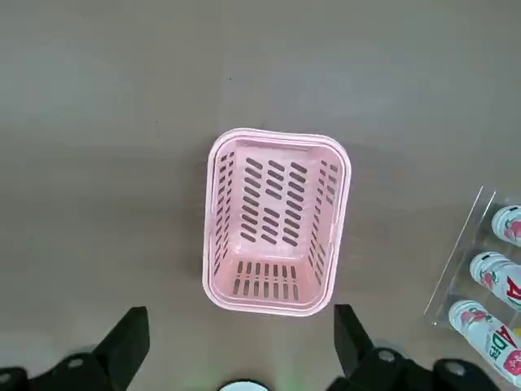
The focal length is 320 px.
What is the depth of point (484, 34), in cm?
52.3
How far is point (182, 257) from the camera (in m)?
0.632
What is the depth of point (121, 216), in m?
0.617
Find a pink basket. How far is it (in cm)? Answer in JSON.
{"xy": [278, 186], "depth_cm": 59.3}
